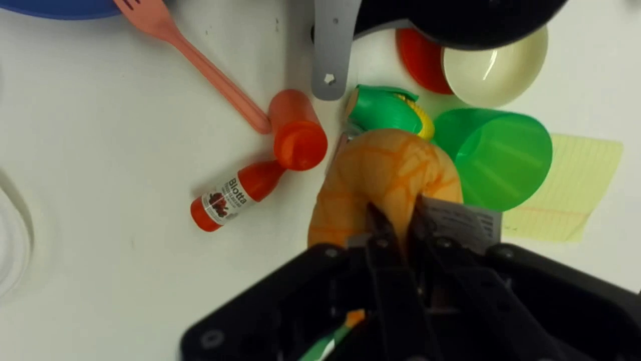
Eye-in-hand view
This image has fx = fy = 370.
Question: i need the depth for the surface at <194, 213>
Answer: 31.3 cm.

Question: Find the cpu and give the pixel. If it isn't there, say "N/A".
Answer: N/A

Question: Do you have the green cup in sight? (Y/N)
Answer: Y.

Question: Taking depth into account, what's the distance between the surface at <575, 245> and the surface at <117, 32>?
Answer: 49.7 cm.

